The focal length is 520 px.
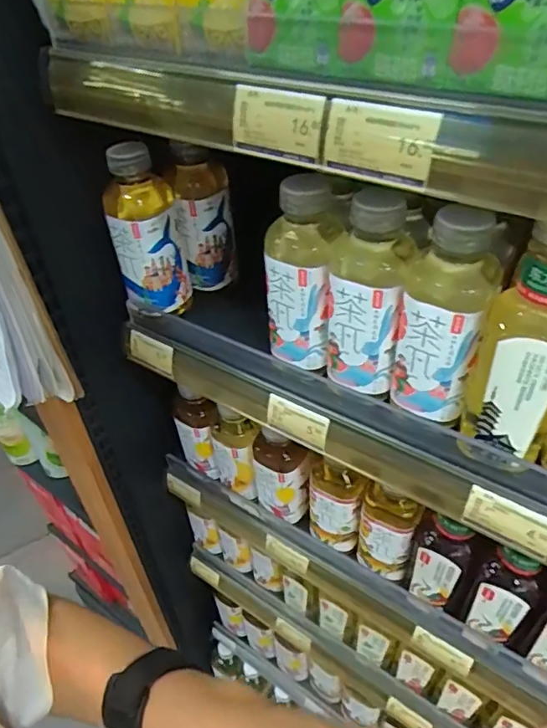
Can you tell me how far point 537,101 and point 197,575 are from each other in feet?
3.023

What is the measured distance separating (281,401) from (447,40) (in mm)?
319

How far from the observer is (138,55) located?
1.252 ft

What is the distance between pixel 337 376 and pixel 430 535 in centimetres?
20.3

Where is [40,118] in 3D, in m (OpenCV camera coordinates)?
(-0.207, -0.219, 0.462)

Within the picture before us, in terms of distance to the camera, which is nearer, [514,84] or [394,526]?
[514,84]

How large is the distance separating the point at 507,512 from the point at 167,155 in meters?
0.457

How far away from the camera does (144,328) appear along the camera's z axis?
1.957 ft

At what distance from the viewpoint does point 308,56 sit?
0.305 meters

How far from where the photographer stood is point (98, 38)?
40.9cm

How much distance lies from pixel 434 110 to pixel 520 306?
0.148 metres

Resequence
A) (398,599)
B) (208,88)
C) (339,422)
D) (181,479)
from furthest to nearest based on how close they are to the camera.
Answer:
(181,479)
(398,599)
(339,422)
(208,88)

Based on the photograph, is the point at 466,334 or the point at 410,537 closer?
the point at 466,334

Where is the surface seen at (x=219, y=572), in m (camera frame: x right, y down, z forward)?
(-0.095, 0.364, 0.909)

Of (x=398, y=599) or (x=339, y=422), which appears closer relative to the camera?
(x=339, y=422)

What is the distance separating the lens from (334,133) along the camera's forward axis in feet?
1.009

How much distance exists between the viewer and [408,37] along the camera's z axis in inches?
10.69

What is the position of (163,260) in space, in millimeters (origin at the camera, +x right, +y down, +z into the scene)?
(-118, -112, 561)

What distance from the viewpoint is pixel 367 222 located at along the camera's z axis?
38.5 centimetres

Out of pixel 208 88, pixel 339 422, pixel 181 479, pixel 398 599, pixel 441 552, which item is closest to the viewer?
pixel 208 88

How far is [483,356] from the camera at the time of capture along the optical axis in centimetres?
40.3

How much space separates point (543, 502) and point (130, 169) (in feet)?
1.530

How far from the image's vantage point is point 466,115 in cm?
26.9
